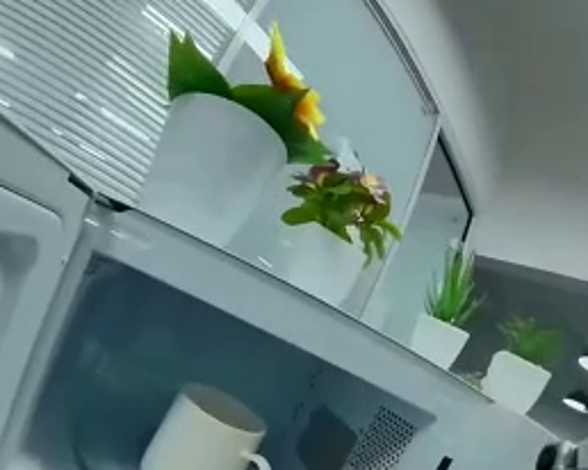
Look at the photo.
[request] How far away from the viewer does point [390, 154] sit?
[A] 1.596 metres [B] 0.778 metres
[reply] A
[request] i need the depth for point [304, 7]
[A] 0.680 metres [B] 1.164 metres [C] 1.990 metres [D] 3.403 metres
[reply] B
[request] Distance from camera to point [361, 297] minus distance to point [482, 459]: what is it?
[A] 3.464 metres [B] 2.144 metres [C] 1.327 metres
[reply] C
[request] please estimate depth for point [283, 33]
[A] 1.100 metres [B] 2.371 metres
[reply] A
